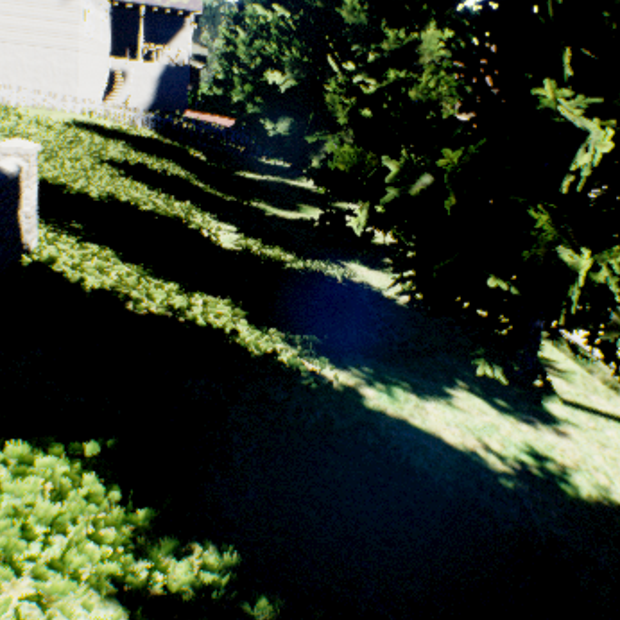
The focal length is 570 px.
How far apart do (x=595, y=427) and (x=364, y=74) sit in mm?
7722

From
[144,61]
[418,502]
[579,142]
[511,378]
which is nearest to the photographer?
[418,502]

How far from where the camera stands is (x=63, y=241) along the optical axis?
356 inches

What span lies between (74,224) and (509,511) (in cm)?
822

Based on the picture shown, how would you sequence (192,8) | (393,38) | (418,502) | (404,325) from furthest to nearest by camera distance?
(192,8) → (393,38) → (404,325) → (418,502)

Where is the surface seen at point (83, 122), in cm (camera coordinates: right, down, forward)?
(-914, -760, 2211)

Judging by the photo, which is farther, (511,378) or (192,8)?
(192,8)

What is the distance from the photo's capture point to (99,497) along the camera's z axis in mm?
3265

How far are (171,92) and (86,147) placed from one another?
19.8 meters

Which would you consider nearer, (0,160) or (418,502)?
(418,502)

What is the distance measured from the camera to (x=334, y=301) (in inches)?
380

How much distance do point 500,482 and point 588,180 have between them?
3.61 metres

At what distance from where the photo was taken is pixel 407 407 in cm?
644

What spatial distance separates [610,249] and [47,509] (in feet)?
17.4

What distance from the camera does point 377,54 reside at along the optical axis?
11.1 metres

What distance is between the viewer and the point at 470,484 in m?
5.32

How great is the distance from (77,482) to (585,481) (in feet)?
16.0

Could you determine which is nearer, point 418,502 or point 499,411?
point 418,502

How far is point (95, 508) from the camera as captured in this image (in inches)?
126

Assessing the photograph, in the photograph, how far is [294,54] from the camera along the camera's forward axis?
20249 mm

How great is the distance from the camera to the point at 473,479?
5.42 m

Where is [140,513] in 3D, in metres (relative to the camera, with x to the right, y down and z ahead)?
(-0.90, 1.05, 3.29)

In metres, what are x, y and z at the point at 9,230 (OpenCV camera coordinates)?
(-3.46, -0.95, 6.54)
